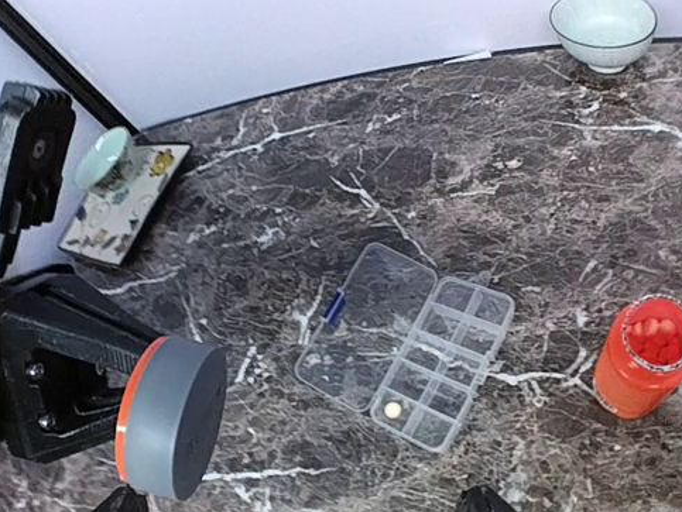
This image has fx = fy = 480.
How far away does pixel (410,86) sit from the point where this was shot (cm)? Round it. 55 centimetres
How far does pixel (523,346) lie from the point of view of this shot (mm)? 341 millimetres
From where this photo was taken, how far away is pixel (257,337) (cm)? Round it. 45 centimetres
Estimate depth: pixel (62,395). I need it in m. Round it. 0.16 metres
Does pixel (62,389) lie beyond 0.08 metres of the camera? yes
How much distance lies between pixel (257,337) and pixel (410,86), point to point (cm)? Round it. 34 centimetres
